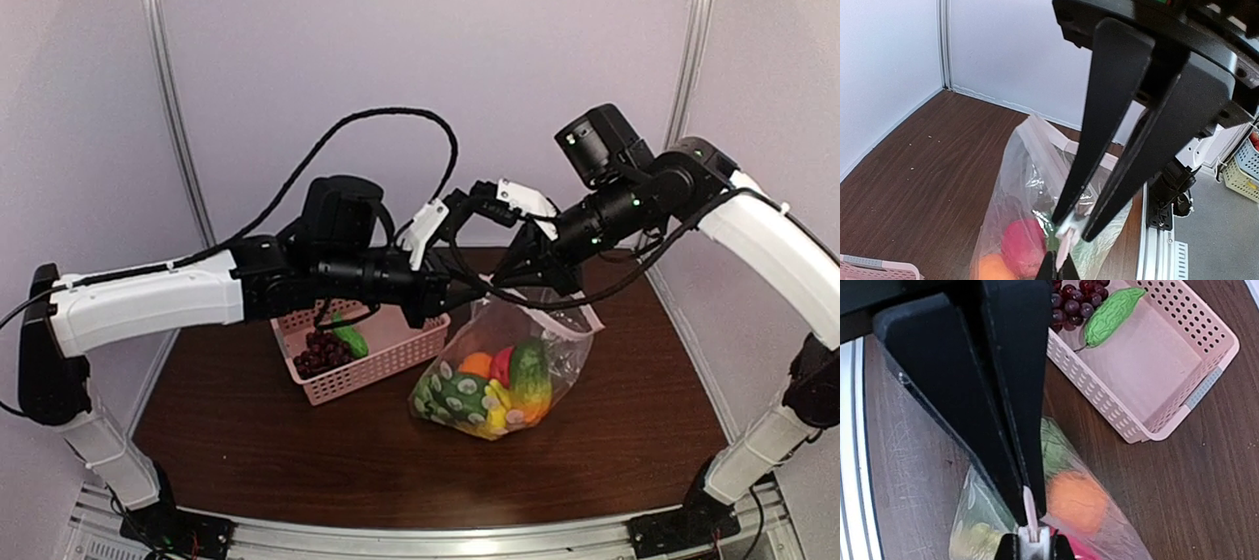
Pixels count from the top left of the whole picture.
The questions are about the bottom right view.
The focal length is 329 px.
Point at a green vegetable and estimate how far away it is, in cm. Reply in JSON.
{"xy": [1112, 317], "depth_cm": 43.9}
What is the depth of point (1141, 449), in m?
0.419
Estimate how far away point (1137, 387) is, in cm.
44.7
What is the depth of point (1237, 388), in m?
0.461
